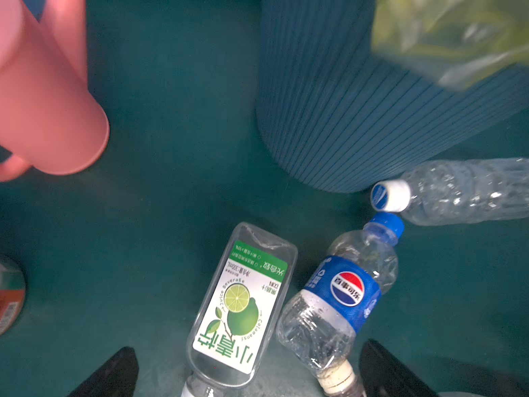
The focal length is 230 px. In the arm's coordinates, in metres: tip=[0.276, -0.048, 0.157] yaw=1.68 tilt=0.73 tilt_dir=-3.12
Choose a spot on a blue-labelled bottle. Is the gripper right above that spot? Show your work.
Blue-labelled bottle: pixel (324, 315)
Where the gripper would land: (231, 319)
Offset right in the picture ≈ 0.076 m
Offset up in the picture ≈ 0.003 m
Picture right, in the arm's axes = (cos(yaw), sin(yaw)) = (cos(1.68), sin(1.68)) = (-0.109, 0.994)
Picture up, in the arm's axes = (-sin(yaw), cos(yaw)) = (-0.994, -0.109)
Move = offset right * picture right + offset up * picture up = 0.076 * (-0.109, 0.994) + 0.003 * (-0.994, -0.109) = (-0.011, 0.075) m
Goal = tip + move = (0.276, -0.048) + (-0.011, 0.075) = (0.265, 0.027) m
Length of the move = sqrt((-0.011)^2 + 0.075^2) = 0.076 m
Lined up (within 0.02 m)? 0.076 >= 0.02, so no
